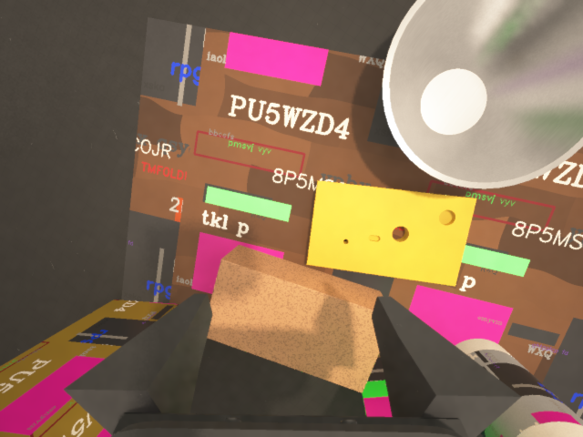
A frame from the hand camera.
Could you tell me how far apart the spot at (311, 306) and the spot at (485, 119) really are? 20.7 cm
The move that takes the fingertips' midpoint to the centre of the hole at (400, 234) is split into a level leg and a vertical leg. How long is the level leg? 8.8 cm
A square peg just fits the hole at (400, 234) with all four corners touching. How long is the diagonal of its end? 1.5 cm
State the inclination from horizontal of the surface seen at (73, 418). 90°
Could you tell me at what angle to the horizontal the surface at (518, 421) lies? 90°
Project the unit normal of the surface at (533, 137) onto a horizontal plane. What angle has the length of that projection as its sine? 52°
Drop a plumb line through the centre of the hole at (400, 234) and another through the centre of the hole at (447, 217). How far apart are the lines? 4.1 cm
